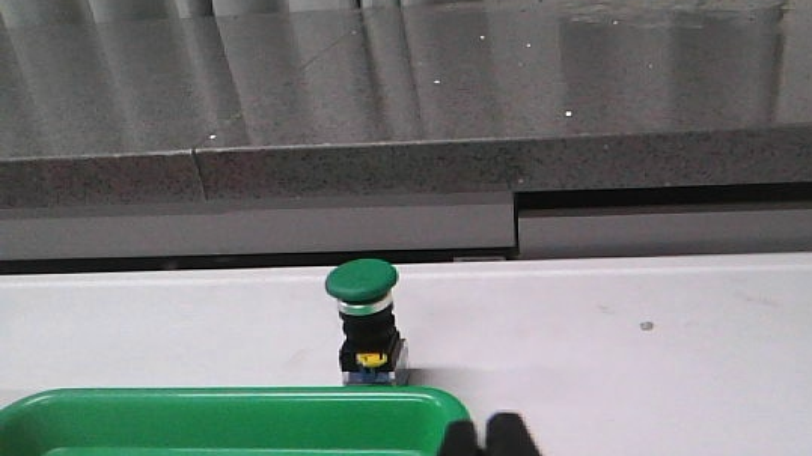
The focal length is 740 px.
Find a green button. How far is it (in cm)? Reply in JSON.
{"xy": [363, 280], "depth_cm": 38.4}
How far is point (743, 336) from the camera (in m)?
0.45
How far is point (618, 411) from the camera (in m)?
0.40
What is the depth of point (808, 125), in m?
0.48
